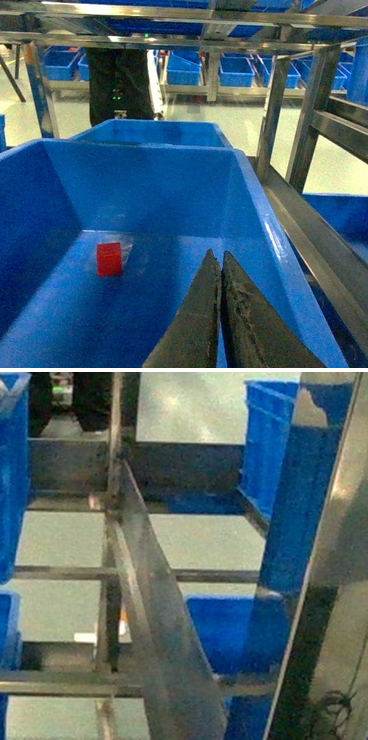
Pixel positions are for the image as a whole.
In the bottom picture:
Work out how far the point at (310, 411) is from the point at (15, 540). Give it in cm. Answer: 51.3
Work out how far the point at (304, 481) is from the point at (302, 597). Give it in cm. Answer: 3.6
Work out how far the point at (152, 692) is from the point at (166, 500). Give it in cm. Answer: 51.5
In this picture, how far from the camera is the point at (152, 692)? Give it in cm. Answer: 55.8
